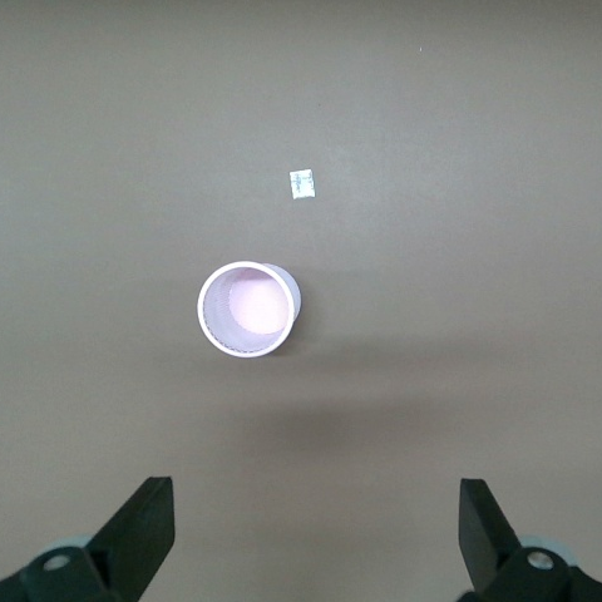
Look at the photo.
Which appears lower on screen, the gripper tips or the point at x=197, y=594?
The point at x=197, y=594.
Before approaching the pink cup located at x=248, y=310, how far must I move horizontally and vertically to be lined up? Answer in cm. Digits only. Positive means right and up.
[-9.7, 2.7]
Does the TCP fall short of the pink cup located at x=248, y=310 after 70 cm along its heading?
Nope.
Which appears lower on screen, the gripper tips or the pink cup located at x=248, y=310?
The gripper tips.
